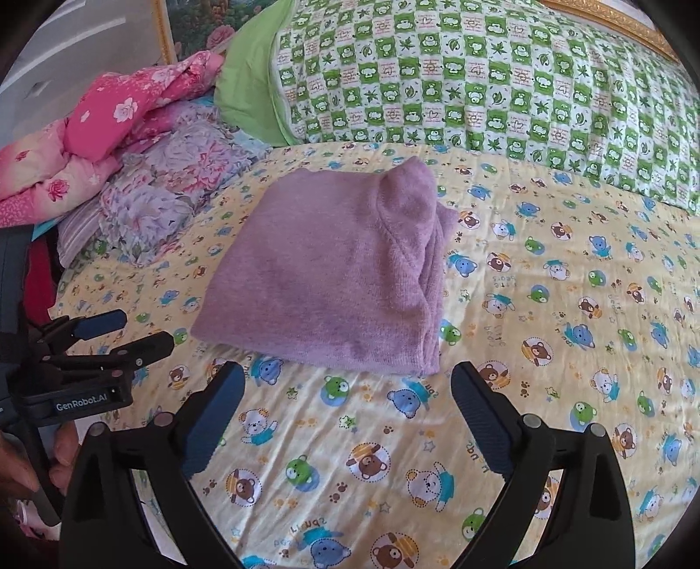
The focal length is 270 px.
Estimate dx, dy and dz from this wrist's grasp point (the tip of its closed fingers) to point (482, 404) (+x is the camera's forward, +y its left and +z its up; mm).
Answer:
(-48, -47, -4)

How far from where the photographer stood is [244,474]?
0.531 feet

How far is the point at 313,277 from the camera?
0.727 feet

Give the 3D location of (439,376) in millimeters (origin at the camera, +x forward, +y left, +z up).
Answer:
(211, -78, -73)

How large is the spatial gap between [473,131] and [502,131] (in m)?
0.054

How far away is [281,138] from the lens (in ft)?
1.991

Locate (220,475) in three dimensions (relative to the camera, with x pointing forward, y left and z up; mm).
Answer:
(160, 101, -148)

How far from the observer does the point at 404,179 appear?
0.900 ft

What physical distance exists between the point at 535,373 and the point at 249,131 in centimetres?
80.5

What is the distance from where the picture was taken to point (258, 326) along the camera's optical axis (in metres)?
0.216

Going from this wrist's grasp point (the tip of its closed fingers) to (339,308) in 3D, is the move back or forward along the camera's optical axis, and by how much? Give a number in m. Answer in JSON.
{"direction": "forward", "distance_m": 0.066}

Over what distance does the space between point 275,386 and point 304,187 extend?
25.8 centimetres

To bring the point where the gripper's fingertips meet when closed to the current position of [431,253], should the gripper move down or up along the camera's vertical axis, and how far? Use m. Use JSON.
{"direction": "up", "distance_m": 0.071}

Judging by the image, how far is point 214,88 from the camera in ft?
1.948

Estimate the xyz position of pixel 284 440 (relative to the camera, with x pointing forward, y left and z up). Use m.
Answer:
(0.183, 0.049, -0.118)

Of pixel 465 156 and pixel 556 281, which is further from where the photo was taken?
pixel 465 156

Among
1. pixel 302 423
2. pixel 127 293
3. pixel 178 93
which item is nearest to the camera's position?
pixel 302 423

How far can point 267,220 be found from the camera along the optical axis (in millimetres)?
285

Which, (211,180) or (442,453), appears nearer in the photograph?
(442,453)

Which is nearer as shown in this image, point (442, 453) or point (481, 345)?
point (442, 453)

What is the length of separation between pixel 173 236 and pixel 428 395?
56.0cm

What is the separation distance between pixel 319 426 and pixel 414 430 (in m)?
0.073

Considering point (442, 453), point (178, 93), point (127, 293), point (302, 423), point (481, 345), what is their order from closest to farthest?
point (442, 453) < point (302, 423) < point (481, 345) < point (127, 293) < point (178, 93)

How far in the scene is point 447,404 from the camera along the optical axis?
18.7 centimetres

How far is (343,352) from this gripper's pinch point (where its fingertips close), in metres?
0.065

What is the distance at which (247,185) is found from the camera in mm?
527

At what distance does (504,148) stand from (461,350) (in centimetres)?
39.4
